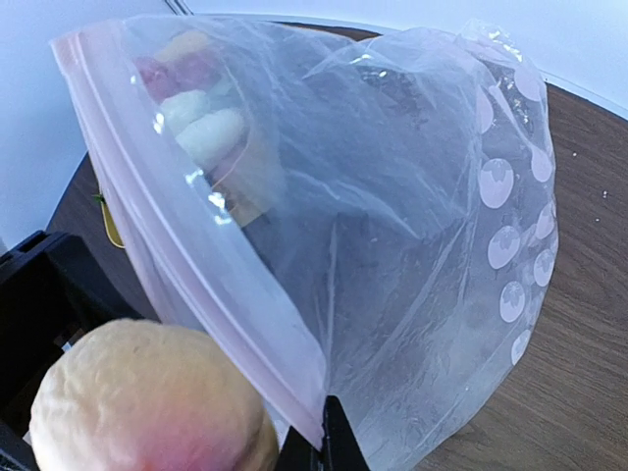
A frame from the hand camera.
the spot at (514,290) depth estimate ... 0.277 m
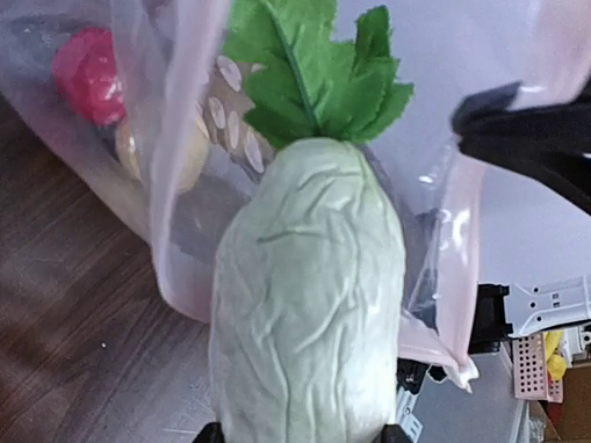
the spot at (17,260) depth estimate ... 0.236 m
